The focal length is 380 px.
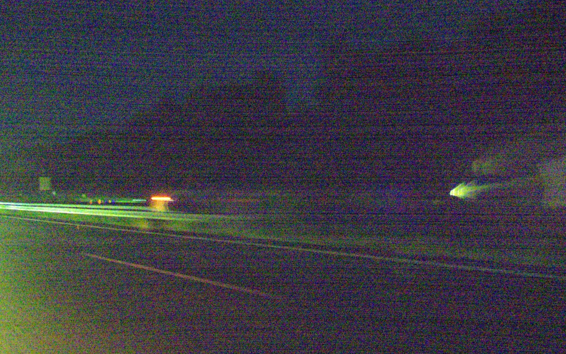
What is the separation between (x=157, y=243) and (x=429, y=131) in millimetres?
28686

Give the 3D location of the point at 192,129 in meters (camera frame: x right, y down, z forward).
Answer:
(-13.40, -6.81, 55.42)

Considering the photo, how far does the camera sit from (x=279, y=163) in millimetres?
42243

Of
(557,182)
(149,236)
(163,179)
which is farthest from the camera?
(163,179)

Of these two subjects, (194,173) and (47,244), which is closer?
(47,244)

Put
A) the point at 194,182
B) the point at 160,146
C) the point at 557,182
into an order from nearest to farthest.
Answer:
the point at 557,182 → the point at 194,182 → the point at 160,146

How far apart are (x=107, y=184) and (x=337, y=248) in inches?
2794

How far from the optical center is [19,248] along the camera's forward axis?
10.8 m

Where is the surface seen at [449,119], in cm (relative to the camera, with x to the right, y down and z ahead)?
(1391, -467, 3227)

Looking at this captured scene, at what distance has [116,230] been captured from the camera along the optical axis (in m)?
16.6

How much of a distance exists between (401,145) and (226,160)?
24009mm

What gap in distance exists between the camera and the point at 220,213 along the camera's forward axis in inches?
655

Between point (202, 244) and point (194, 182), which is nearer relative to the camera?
point (202, 244)

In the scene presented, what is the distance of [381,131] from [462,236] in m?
32.1

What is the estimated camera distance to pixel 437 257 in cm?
886

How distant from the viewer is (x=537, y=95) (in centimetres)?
2913

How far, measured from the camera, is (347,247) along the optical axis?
10.5 meters

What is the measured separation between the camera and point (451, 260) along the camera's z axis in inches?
328

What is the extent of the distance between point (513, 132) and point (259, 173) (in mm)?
25683

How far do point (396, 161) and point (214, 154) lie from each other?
2824 centimetres

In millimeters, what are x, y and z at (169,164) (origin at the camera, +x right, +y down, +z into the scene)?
(-17247, -1807, 56840)

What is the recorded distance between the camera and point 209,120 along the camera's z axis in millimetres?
51285

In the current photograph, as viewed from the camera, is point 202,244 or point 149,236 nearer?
point 202,244
